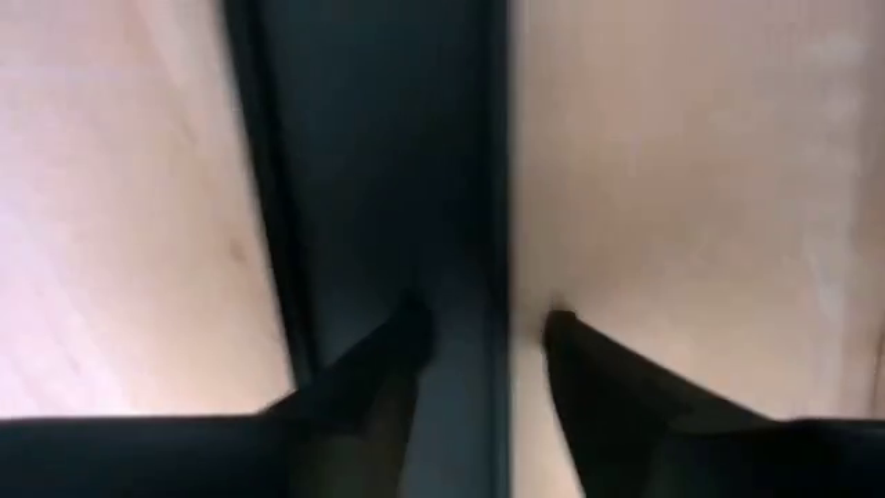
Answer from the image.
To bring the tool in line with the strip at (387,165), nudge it left.
